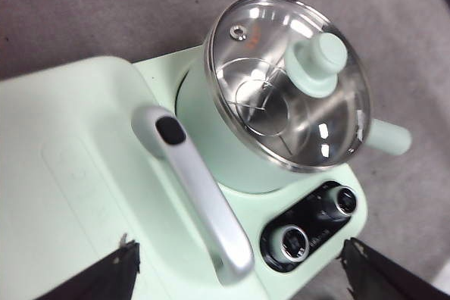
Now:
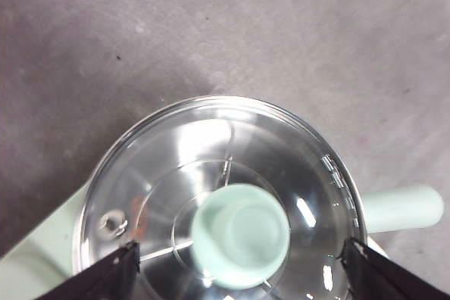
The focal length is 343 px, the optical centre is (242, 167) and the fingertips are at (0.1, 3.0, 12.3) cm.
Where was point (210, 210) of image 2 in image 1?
[300, 45]
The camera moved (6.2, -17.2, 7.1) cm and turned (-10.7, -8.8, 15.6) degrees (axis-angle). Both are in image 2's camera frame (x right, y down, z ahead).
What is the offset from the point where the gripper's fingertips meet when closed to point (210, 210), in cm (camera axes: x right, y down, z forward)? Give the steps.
In image 1: (300, 45)
Lens distortion: small
With the camera's turn undone = (300, 45) rotated by (10.7, 8.8, -15.6) degrees = (314, -59)
Disparity in y = -59 - 210 = -269 px
Pixels from centre = -59 - 167 = -226 px
Depth = (focal length * move down - pixels from centre * move ahead) / disparity = (343 * (-17.2) - (-226) * 7.1) / (-269) = (-5899.6 - (-1604.6)) / (-269) = -4295 / (-269) = 16.0 cm
Right of the camera = (x - centre x) * depth / focal length = (210 - 242) * 16.0 / 343 = -1.5 cm
Down from the camera = (y - centre y) * depth / focal length = (210 - 167) * 16.0 / 343 = 2.0 cm
From the fingertips = (right, down, depth) - fingertips = (-1.5, 2.0, 16.0) - (0.1, 3.0, 12.3) = (-1.6, -1.0, 3.7) cm
Between the fingers? no
